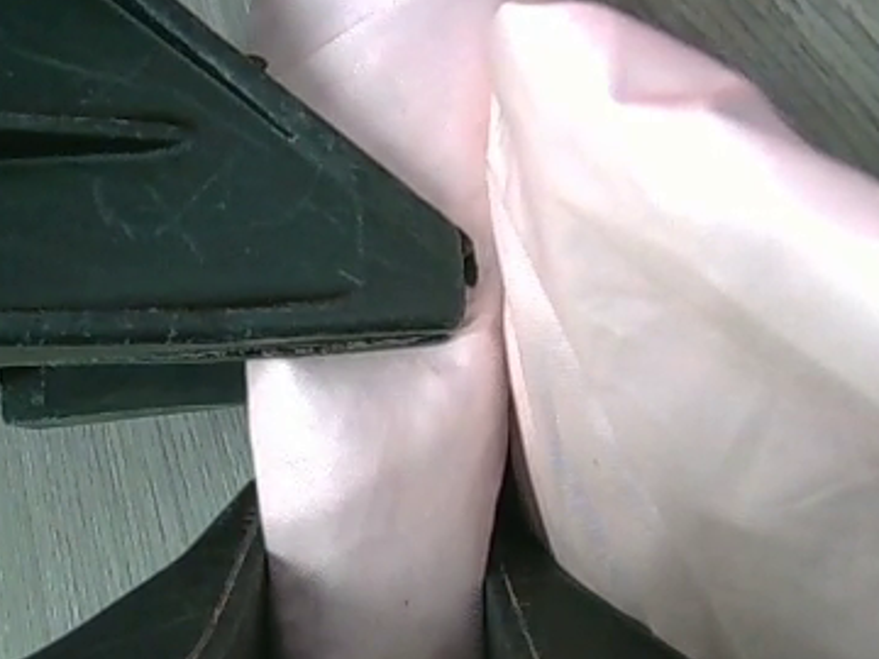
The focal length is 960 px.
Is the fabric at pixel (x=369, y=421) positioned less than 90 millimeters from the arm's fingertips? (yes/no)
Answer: yes
